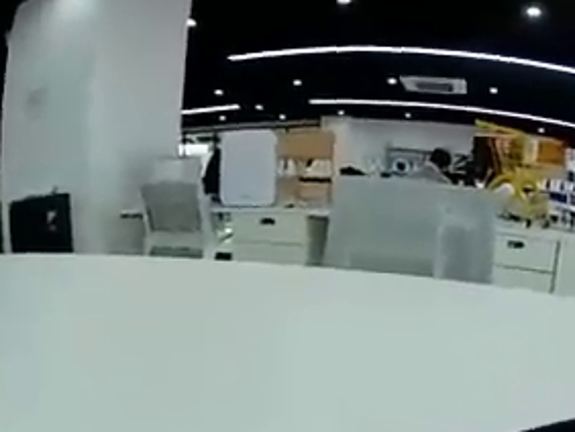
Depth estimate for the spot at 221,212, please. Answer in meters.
around 2.285 m
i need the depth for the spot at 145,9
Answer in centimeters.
around 281.5 cm
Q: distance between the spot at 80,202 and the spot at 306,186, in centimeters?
around 145.7 cm
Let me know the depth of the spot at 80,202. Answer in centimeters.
around 254.2 cm
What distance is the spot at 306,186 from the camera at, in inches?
around 110.1 in
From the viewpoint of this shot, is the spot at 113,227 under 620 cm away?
yep
